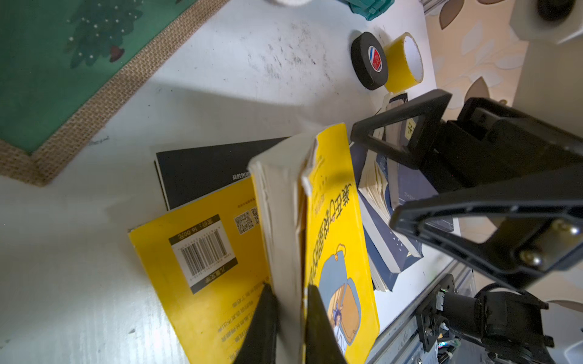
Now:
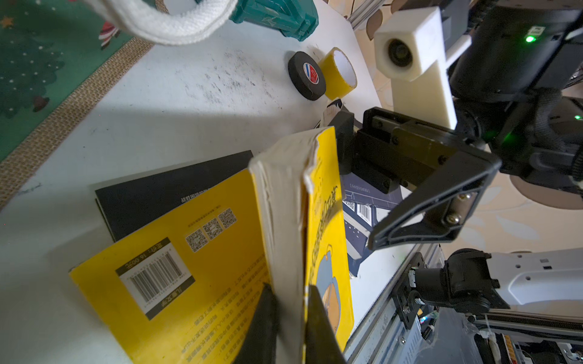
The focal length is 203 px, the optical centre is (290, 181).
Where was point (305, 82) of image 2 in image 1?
[367, 68]
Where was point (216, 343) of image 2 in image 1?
hidden
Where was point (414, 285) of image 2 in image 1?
[441, 308]
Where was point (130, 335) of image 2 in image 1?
[175, 304]
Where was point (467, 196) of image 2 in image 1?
moved
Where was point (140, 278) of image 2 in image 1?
[189, 251]
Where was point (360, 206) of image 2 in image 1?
hidden
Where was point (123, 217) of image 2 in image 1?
[179, 184]
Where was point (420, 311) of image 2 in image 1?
[440, 335]
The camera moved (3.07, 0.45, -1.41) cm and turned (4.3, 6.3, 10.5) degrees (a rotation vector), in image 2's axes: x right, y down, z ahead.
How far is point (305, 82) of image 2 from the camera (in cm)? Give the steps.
In image 1: (367, 68)
Lens distortion: small, but non-square pixels can throw off triangulation
Estimated depth ≈ 36.8 cm
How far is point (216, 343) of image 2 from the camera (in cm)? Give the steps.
In image 1: hidden, so can't triangulate
Estimated depth ≈ 15.5 cm
